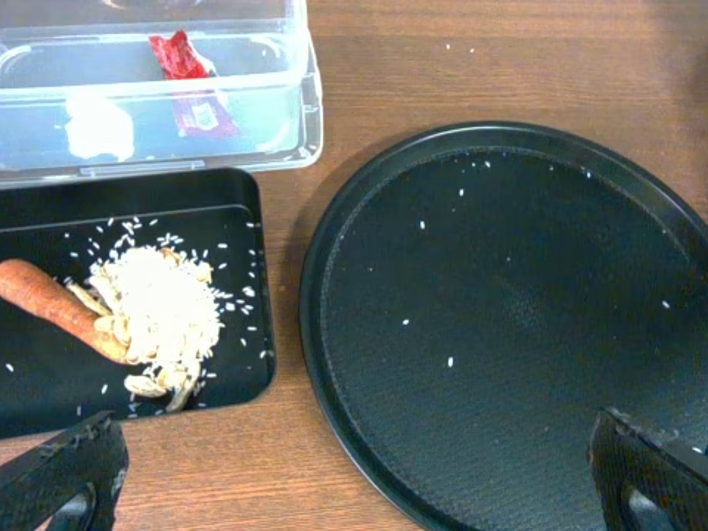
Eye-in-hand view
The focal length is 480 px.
> What's the camera's distance to the surface at column 424, row 86?
49.2 centimetres
> Depth of the surface at column 368, row 298 from the viewer?
38.2 centimetres
> Tell me the distance from the viewpoint to the surface at column 537, row 214.
42.7 centimetres
> For the surface at column 251, row 344 and the surface at column 325, row 198, which is farther from the camera?
the surface at column 325, row 198
> Quick one: depth of the surface at column 168, row 71?
47.1 centimetres
> Depth of the surface at column 624, row 376 from the viewer?
36.7 centimetres
> Tell me the distance between the surface at column 424, row 86 and the surface at column 168, row 71.
25.5 centimetres
